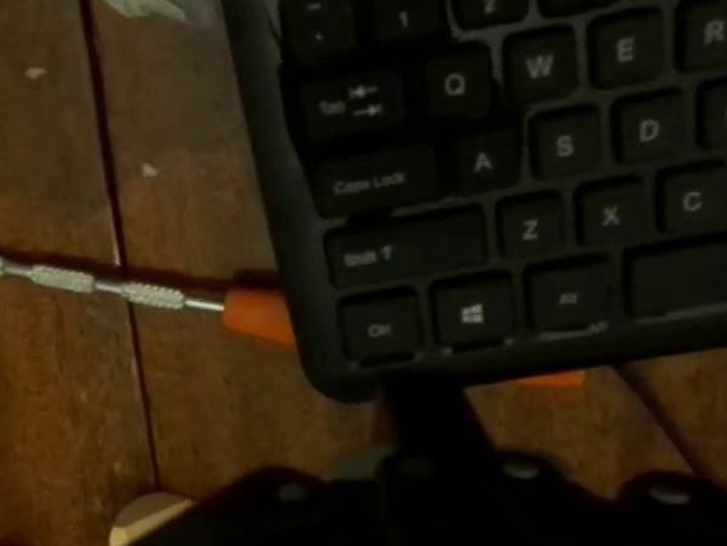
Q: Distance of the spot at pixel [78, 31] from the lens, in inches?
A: 9.3 inches
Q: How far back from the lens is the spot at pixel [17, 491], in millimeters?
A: 280 millimeters
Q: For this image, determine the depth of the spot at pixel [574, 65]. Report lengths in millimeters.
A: 214 millimeters
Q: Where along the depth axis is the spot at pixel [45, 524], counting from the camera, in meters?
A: 0.284 meters
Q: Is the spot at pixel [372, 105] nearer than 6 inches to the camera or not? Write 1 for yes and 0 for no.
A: 0
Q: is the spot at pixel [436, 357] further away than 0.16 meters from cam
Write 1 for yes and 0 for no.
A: 1
